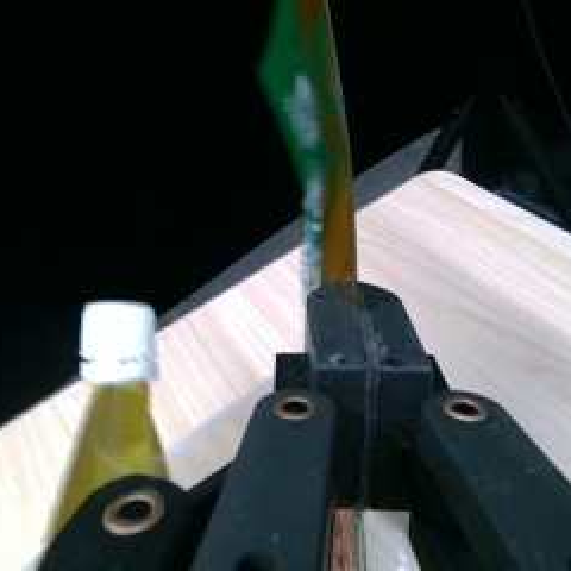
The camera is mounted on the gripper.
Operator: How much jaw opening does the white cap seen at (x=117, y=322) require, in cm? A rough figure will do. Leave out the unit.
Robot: 2
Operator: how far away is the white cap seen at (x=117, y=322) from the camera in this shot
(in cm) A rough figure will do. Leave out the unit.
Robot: 14
